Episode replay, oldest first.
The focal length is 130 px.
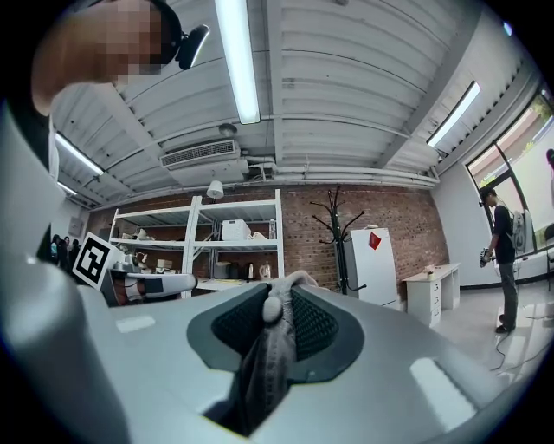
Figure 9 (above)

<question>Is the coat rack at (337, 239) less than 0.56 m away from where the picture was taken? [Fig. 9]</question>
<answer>No.</answer>
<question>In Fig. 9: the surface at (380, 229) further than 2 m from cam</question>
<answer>No.</answer>
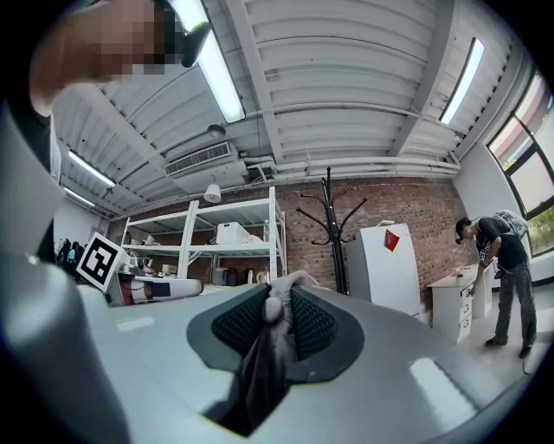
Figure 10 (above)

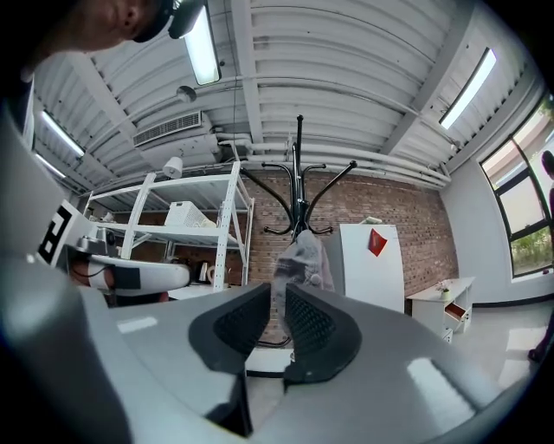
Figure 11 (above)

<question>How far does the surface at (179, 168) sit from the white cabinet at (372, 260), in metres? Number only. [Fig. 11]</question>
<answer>1.90</answer>
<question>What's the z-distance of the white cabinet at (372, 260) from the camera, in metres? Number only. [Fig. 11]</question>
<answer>0.75</answer>
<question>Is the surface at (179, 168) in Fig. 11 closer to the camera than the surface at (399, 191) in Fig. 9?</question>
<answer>Yes.</answer>
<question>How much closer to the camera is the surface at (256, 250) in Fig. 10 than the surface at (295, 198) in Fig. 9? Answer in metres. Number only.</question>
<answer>0.97</answer>
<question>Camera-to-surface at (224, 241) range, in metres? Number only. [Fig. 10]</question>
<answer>1.24</answer>
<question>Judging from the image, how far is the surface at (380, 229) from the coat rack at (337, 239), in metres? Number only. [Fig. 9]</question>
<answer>0.88</answer>
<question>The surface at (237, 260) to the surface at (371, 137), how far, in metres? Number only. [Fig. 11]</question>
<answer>2.38</answer>
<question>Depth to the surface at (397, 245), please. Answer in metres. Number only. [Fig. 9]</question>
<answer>1.75</answer>
